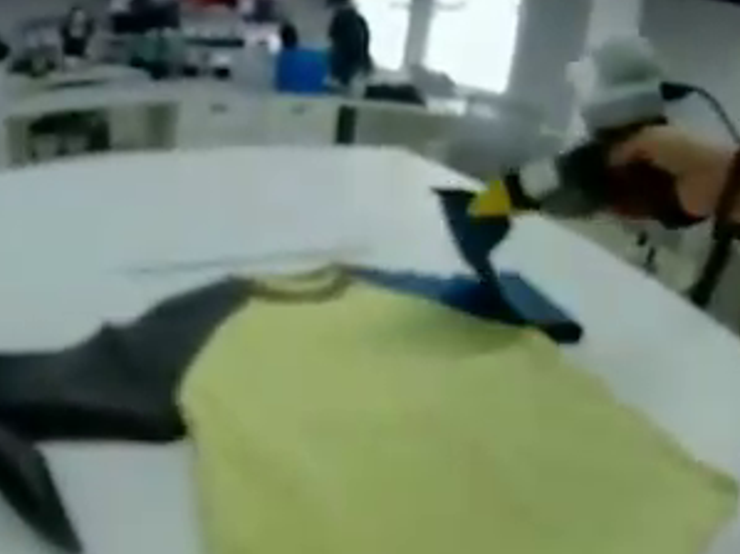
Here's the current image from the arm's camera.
which is deeper the spot at pixel [642, 33] or the spot at pixel [407, 476] The spot at pixel [642, 33]
The yellow T-shirt at [424, 485] is how far from the spot at pixel [461, 105]? 10.4 feet
Can you measure the spot at pixel [256, 107] to the spot at pixel [516, 92]? 9.6 feet
